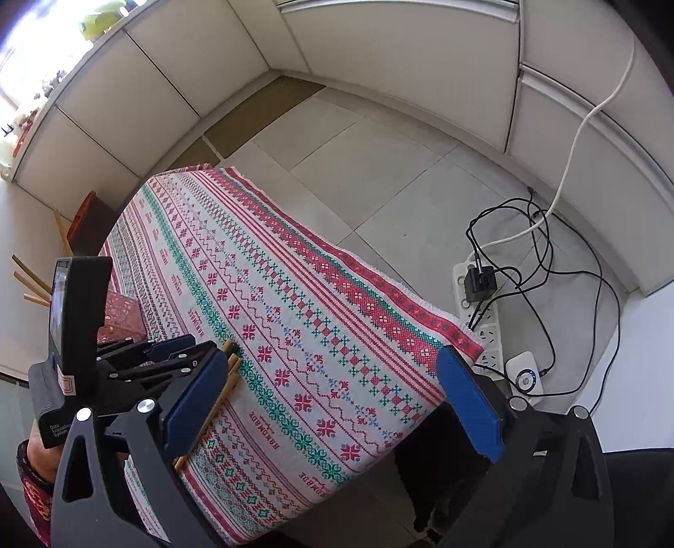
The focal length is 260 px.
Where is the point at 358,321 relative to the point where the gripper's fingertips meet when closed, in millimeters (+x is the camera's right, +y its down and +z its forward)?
(19, -3, 74)

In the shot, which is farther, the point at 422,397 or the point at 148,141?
the point at 148,141

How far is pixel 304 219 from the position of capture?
59.9cm

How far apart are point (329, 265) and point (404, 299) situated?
0.075 meters

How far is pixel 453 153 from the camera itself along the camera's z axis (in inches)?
21.14

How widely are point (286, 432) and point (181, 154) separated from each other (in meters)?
1.295

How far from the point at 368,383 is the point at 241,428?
12.9cm

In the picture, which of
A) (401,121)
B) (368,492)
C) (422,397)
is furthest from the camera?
(401,121)

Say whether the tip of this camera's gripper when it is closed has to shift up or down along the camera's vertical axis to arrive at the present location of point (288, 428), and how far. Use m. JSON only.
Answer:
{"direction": "down", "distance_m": 0.090}

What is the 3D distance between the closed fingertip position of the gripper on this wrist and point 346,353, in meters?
0.072

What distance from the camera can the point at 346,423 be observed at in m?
0.180

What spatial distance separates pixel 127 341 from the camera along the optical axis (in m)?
0.180

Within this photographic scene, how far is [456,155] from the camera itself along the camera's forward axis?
0.533 meters

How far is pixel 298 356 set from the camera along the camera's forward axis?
0.210 m

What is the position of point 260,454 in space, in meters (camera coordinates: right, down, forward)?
(-0.066, 0.159, 0.189)

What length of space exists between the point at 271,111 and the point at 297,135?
0.881ft

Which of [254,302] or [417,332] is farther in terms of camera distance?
[254,302]

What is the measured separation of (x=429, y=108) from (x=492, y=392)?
2.057 ft

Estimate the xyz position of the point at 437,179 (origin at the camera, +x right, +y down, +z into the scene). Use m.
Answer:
(0.237, -0.224, 0.526)

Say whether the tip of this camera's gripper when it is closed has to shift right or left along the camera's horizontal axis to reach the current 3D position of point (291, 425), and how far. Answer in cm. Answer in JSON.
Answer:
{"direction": "left", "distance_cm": 3.6}

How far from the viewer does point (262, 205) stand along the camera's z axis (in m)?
0.311

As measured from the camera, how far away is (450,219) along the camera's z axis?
0.483 m

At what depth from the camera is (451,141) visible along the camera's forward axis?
0.550 m

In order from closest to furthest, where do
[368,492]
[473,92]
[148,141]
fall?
[473,92] → [368,492] → [148,141]

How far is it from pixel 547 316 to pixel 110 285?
0.838 meters

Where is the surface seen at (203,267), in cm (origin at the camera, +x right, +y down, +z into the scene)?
(-15.7, -1.4, 28.7)
